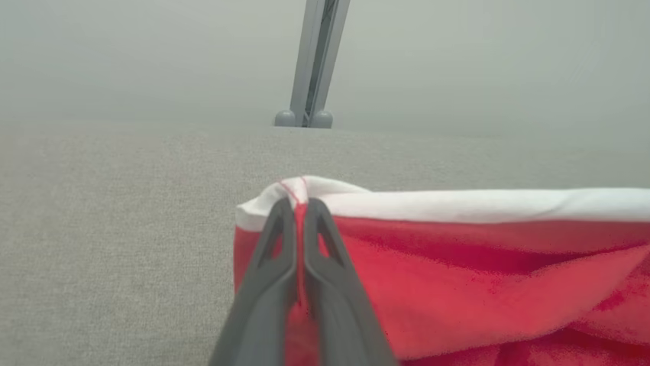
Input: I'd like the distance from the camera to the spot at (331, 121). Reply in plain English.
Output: The z-distance from the camera to the spot at (331, 121) is 728 mm.
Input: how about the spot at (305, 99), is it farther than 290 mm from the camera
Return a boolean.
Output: true
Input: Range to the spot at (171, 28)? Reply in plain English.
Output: The spot at (171, 28) sits 551 mm from the camera.
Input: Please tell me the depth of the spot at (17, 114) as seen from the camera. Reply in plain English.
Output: The distance from the camera to the spot at (17, 114) is 585 mm.
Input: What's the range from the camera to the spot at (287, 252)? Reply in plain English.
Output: Relative to the camera, the spot at (287, 252) sits at a depth of 82 mm.
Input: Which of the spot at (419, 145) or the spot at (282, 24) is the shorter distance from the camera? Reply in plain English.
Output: Measured from the camera, the closer of the spot at (419, 145) and the spot at (282, 24) is the spot at (419, 145).
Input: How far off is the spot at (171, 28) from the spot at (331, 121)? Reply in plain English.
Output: In the real scene, the spot at (331, 121) and the spot at (171, 28) are separated by 328 mm, point to point.
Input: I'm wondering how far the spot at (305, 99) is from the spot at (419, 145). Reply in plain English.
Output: The 3D distance between the spot at (419, 145) and the spot at (305, 99) comes to 306 mm.
